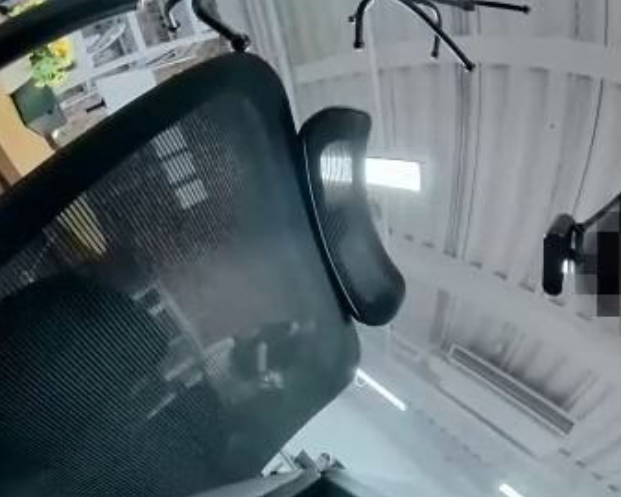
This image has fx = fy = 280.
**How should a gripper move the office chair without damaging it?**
Push gently on the solid frame around the backrest rather than poking or pinching the mesh.

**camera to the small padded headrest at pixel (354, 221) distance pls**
roughly 44 cm

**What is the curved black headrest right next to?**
The mesh chair back

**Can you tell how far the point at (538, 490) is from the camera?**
roughly 179 cm

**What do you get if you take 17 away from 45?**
28

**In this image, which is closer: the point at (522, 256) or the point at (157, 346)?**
the point at (157, 346)

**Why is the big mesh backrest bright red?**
It isn't red; it's black.

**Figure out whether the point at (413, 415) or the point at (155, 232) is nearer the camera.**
the point at (155, 232)

